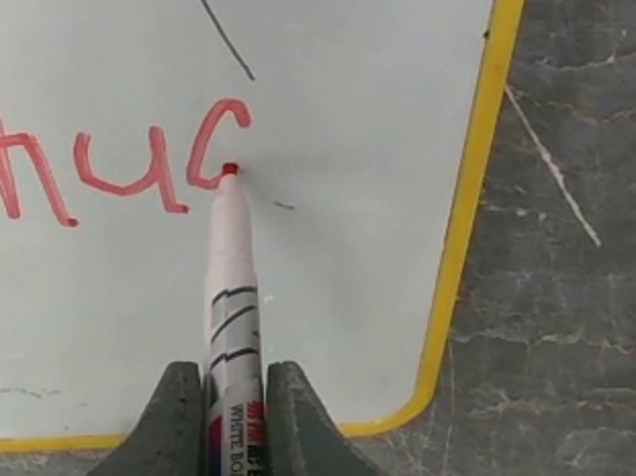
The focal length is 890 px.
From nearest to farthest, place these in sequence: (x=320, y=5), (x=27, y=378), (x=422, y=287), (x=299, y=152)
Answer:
(x=320, y=5)
(x=299, y=152)
(x=422, y=287)
(x=27, y=378)

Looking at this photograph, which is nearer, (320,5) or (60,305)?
(320,5)

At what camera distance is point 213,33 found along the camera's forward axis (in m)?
0.155

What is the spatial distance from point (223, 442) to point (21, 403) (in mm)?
141

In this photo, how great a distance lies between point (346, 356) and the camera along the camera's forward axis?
0.215 metres

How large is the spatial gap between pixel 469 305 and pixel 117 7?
0.175 metres

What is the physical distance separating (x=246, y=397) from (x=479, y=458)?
0.606ft

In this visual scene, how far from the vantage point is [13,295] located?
199mm

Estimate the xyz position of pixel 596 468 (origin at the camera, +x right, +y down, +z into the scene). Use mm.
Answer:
(90, 75, 290)

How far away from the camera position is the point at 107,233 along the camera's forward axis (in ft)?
0.611

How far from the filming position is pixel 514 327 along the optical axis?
0.959 feet

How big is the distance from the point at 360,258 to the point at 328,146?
31mm

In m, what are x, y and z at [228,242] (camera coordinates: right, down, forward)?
(-0.016, 0.001, 0.158)

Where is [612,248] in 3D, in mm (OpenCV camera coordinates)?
(96, 4, 298)

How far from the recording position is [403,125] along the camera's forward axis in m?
0.169

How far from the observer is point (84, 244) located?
0.188m

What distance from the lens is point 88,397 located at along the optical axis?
0.225m

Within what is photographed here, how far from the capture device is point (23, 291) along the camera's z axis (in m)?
0.198

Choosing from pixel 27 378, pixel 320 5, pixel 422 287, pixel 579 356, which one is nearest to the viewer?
pixel 320 5

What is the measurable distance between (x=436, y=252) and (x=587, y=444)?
13.3 centimetres

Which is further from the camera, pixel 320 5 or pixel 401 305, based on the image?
pixel 401 305

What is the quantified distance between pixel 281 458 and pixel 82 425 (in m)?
0.151
